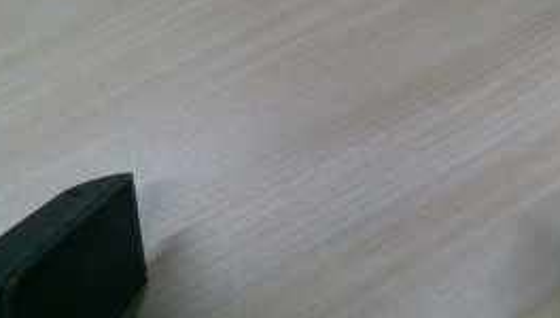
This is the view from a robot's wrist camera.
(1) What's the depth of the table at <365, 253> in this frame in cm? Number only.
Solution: 10.0
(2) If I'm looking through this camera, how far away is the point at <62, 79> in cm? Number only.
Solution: 12.8
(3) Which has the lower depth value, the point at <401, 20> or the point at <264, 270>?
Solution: point at <264, 270>
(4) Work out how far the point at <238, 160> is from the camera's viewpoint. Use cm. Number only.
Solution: 11.3
